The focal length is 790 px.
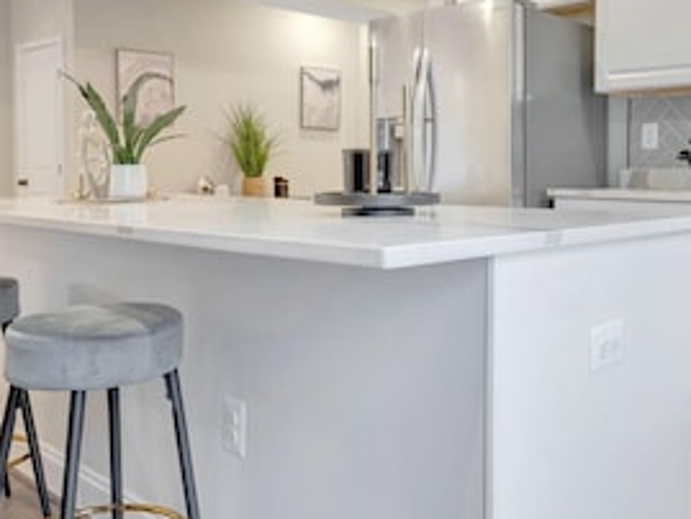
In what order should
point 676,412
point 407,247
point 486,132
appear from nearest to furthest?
point 407,247 → point 676,412 → point 486,132

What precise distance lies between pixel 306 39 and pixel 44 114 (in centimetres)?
227

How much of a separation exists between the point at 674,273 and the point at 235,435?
109cm

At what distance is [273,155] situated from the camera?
725 centimetres

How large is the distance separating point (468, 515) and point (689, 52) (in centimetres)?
250

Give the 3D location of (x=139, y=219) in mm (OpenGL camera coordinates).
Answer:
(-429, 96, -1849)

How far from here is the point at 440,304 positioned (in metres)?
1.42

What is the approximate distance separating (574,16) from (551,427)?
9.90 ft

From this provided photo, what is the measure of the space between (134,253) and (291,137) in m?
5.12

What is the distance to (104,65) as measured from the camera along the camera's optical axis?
6.30 metres

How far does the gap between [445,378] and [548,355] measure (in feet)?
0.63

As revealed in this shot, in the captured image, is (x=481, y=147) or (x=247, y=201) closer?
(x=247, y=201)

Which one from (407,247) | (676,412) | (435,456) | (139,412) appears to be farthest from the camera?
(139,412)

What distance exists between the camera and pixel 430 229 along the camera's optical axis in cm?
139

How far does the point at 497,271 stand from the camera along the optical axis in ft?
4.33

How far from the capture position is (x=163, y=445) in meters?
2.33

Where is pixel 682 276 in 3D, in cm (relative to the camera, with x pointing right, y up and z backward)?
(78, -4, -175)

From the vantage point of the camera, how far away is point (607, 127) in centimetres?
388

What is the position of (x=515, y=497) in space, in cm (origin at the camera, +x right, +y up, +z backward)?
(30, -41, -140)

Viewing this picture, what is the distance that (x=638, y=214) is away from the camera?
1.70 metres

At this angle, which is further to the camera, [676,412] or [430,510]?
[676,412]

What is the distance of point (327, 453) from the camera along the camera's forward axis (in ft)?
5.68

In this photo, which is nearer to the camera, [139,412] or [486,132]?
[139,412]
